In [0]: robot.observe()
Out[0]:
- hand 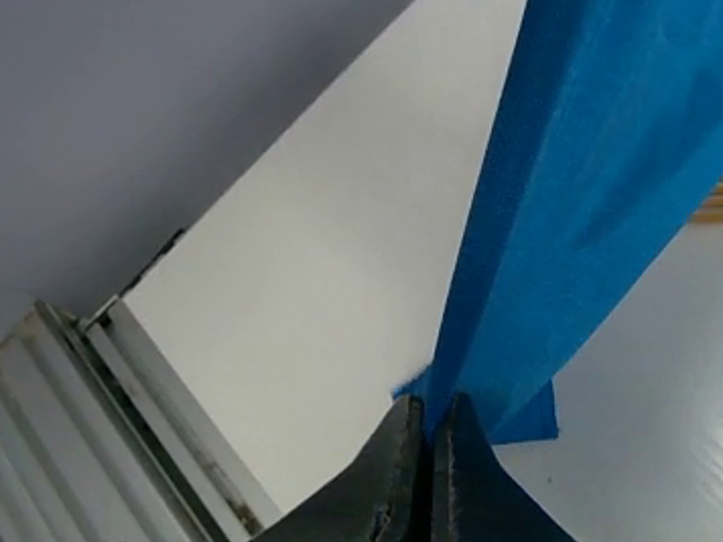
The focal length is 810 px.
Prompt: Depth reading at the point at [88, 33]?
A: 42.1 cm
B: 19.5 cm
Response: A

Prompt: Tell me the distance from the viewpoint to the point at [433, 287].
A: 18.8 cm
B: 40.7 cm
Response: B

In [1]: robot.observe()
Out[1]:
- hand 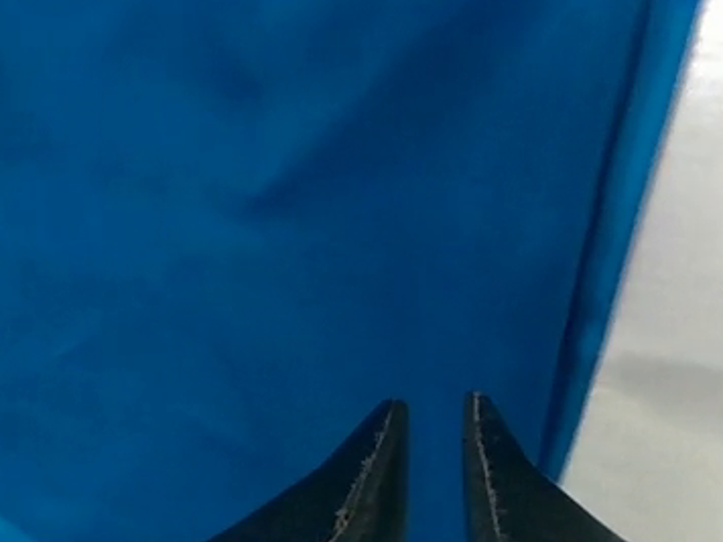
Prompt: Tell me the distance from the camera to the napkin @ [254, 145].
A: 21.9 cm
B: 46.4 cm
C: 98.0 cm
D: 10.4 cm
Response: A

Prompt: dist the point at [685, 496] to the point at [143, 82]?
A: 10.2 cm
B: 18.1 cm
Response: B

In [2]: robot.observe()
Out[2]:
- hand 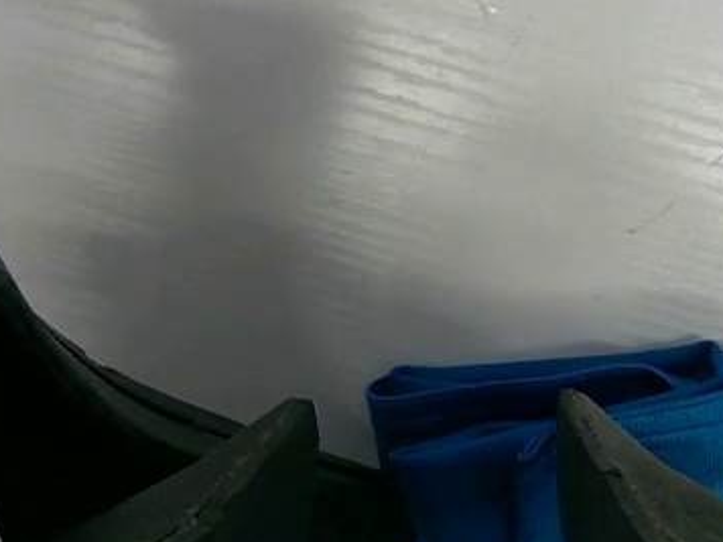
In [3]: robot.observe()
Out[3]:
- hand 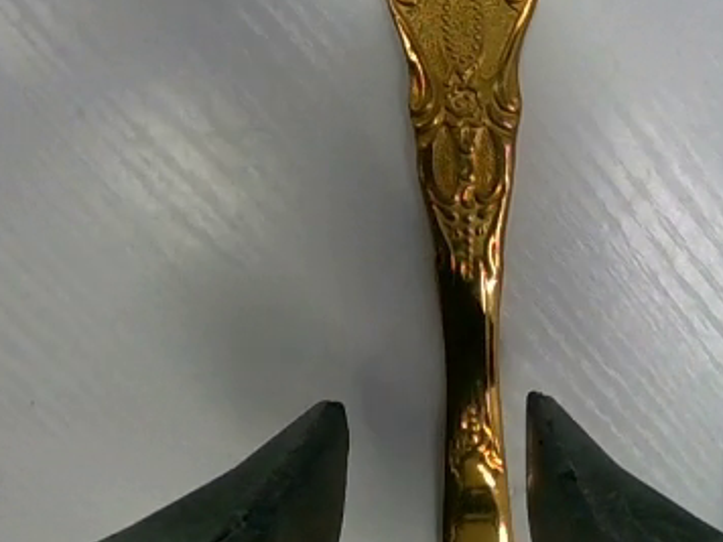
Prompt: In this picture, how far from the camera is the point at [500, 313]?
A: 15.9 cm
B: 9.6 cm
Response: A

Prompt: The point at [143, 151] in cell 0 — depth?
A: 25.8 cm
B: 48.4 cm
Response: B

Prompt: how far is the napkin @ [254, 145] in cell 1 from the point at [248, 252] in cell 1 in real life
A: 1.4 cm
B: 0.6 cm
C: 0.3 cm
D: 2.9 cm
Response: D

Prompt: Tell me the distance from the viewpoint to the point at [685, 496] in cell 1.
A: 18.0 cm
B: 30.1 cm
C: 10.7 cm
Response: A

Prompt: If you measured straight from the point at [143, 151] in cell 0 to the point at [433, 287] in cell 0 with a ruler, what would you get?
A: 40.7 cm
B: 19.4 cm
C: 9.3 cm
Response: B

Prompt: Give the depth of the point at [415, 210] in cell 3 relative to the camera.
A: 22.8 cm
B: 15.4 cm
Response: B

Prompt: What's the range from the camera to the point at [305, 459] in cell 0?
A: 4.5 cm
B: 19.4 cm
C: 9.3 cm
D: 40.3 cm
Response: D

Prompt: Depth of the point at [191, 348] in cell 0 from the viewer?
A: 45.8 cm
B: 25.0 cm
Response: A

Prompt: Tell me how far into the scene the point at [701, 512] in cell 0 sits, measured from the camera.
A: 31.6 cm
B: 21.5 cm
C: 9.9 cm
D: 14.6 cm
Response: A

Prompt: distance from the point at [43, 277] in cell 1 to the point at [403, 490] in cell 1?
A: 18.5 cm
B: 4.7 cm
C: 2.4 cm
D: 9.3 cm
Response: A

